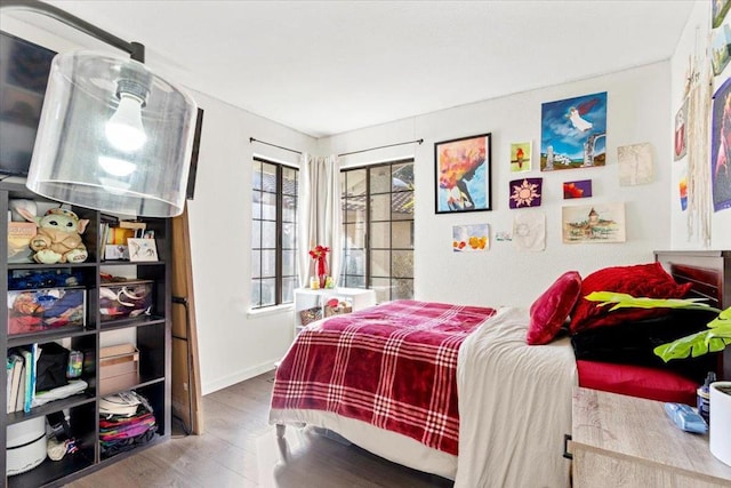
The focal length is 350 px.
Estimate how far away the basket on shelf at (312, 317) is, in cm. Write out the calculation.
Opposite edges: (299, 318), (322, 311)
True size ≈ 26.4 cm
Size in the image = √((322 − 299)² + (318 − 311)²) = 24 px
Distance = focal length × true size ÷ size in the image = 350 × 26.4 ÷ 24 = 385.0 cm
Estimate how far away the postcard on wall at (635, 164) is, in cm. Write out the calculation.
Opposite edges: (635, 143), (635, 185)
True size ≈ 31.6 cm
Size in the image = 185 − 143 = 42 px
Distance = focal length × true size ÷ size in the image = 350 × 31.6 ÷ 42 = 263.3 cm
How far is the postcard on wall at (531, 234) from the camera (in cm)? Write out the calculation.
Opposite edges: (529, 211), (529, 250)
True size ≈ 33.8 cm
Size in the image = 250 − 211 = 39 px
Distance = focal length × true size ÷ size in the image = 350 × 33.8 ÷ 39 = 303.3 cm
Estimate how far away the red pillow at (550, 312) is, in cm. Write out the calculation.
Opposite edges: (578, 271), (529, 345)
True size ≈ 43.5 cm
Size in the image = √((578 − 529)² + (345 − 271)²) = 89 px
Distance = focal length × true size ÷ size in the image = 350 × 43.5 ÷ 89 = 171.1 cm
